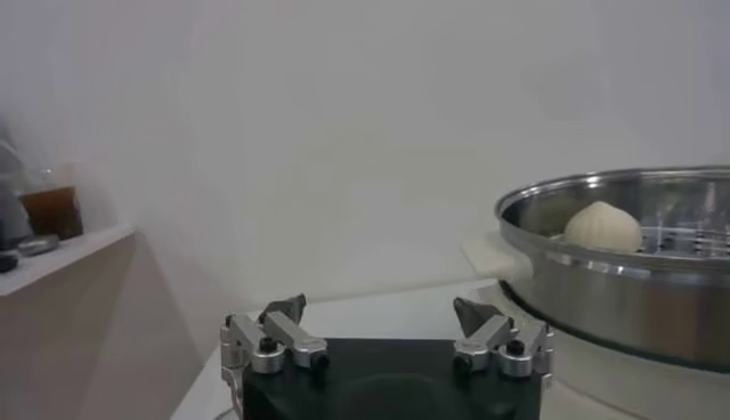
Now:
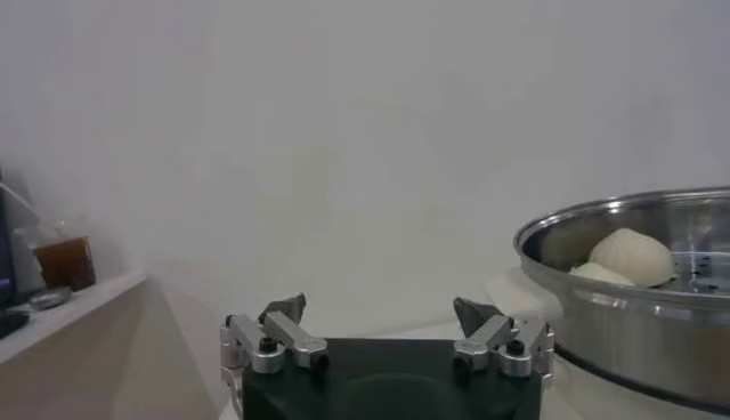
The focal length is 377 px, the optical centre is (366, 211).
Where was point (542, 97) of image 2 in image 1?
[535, 72]
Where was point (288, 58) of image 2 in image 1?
[283, 15]
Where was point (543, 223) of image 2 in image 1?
[524, 193]
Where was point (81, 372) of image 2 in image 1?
[68, 320]
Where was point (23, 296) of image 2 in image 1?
[10, 242]
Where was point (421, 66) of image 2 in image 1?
[418, 32]
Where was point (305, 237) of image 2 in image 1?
[293, 199]
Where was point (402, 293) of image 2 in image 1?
[385, 258]
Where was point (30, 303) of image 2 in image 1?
[17, 248]
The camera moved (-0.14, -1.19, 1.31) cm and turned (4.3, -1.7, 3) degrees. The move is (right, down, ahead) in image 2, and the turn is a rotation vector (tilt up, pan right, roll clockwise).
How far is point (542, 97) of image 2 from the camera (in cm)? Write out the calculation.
Same point in image 1: (535, 72)
Lens distortion: small
With the camera's turn undone = (535, 72) rotated by (-4.3, 1.7, -3) degrees = (537, 93)
Shift in x = 537 - 542 = -5 px, too small to triangulate
Depth by eye: about 61.7 cm
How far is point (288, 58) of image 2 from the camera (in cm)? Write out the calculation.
Same point in image 1: (283, 15)
Lens distortion: small
With the camera's turn undone = (283, 15) rotated by (-4.3, 1.7, -3) degrees = (288, 55)
Shift in y = 55 - 58 = -3 px, too small to triangulate
Depth by eye: about 61.6 cm
